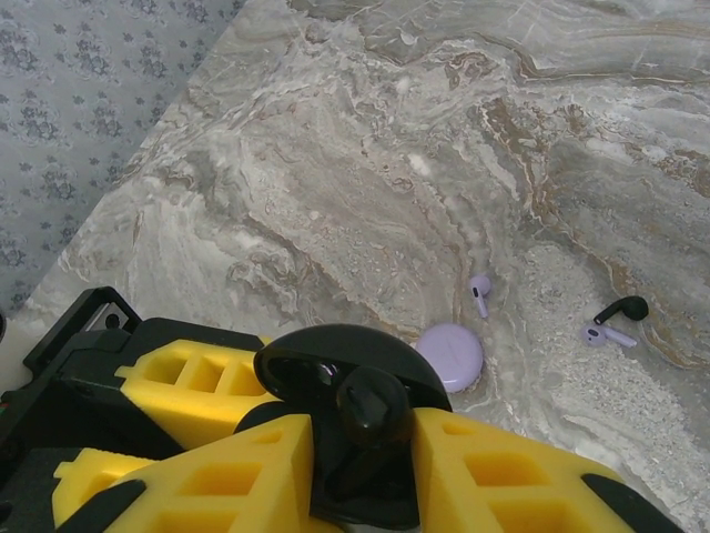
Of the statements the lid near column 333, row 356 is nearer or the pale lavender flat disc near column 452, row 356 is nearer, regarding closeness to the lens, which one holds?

The lid is nearer

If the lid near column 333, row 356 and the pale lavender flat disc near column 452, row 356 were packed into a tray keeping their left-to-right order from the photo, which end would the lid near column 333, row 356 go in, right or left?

Left

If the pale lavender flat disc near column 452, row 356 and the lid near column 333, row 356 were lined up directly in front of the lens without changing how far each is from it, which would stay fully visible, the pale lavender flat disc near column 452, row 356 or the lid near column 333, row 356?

The lid

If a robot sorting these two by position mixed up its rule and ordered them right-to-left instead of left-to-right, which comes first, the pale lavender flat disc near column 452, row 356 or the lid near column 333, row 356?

The pale lavender flat disc

